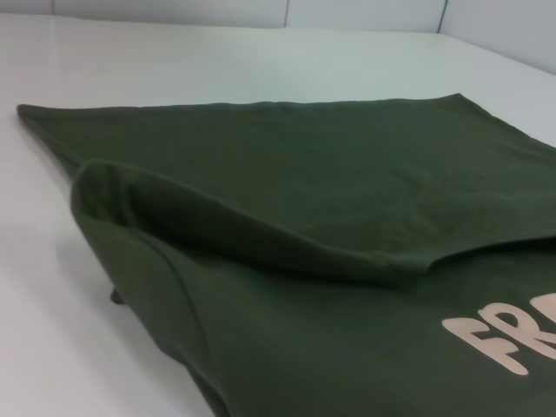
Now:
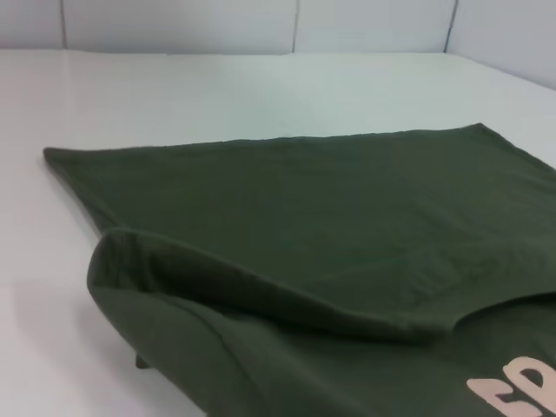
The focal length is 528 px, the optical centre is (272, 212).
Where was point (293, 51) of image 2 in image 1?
[285, 26]
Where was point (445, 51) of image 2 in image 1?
[438, 32]
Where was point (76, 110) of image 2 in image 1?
[60, 72]
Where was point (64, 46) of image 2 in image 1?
[52, 12]
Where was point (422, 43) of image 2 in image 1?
[415, 21]
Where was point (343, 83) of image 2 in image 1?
[333, 57]
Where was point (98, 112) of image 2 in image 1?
[82, 74]
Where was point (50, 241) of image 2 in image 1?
[27, 190]
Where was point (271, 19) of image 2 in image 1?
out of view
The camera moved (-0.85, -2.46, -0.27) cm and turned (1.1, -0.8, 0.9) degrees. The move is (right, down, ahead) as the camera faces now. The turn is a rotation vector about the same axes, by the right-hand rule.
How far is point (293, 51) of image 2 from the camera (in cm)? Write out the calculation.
In image 1: (285, 26)
Lens distortion: small
With the camera's turn undone = (285, 26) rotated by (-1.1, 0.8, -0.9) degrees = (289, 37)
Disparity in y = 37 - 51 = -14 px
Pixels from centre = 37 - 212 = -175 px
Depth = (focal length × move down - pixels from centre × move ahead) / disparity = (528 × (-2.46) - (-175) × (-0.27)) / (-14) = (-1298.88 - 47.25) / (-14) = -1346.13 / (-14) = 96.2 cm
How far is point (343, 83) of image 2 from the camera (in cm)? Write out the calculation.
In image 1: (333, 57)
Lens distortion: small
With the camera's turn undone = (333, 57) rotated by (-1.1, 0.8, -0.9) degrees = (338, 67)
Disparity in y = 67 - 83 = -16 px
Pixels from centre = 67 - 212 = -145 px
Depth = (focal length × move down - pixels from centre × move ahead) / disparity = (528 × (-2.46) - (-145) × (-0.27)) / (-16) = (-1298.88 - 39.15) / (-16) = -1338.03 / (-16) = 83.6 cm
